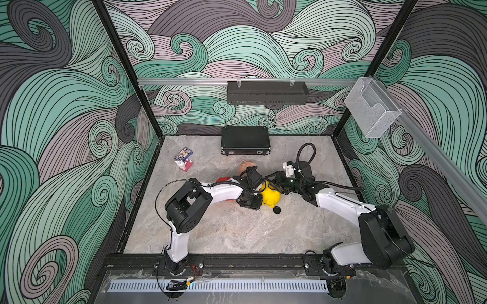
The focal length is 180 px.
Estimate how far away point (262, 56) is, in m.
0.89
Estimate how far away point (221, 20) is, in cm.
78.3
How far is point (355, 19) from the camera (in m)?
0.77
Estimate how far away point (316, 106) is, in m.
1.12
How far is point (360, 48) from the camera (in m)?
0.86
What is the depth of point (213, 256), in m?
0.78
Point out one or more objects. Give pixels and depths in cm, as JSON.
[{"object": "card box", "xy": [185, 152], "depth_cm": 112.2}, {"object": "clear plastic holder", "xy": [369, 107], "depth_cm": 81.7}, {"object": "black case", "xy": [239, 140], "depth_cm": 116.4}, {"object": "white cable duct", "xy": [195, 286], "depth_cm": 71.0}]
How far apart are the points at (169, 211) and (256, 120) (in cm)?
83.5
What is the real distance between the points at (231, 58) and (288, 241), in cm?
89.6
